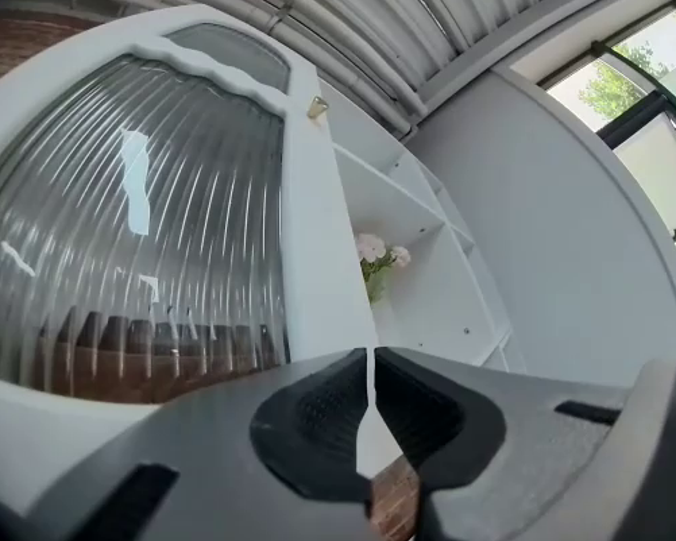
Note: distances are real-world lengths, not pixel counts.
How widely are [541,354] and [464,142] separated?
4.034ft

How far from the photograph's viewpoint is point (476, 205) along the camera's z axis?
89.5cm

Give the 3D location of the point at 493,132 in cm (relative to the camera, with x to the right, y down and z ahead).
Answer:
(88.5, -79.3, 81.9)

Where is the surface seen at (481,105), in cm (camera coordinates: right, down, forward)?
(89.6, -105.5, 86.7)

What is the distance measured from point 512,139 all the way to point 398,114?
0.659 meters

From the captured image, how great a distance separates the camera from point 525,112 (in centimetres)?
66.0

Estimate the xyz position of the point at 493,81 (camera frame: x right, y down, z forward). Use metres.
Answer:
(1.002, -1.256, 0.783)

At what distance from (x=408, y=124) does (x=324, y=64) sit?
0.540 meters

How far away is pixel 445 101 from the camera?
41.50 inches

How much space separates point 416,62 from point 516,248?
4.674 ft

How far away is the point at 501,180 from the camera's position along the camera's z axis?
2.612 feet

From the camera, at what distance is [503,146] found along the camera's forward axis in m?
0.776

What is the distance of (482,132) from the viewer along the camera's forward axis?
2.850 ft

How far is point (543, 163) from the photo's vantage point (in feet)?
2.046

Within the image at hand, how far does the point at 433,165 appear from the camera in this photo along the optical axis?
43.94 inches

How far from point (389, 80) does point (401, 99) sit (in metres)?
0.137

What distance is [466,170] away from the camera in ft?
3.112
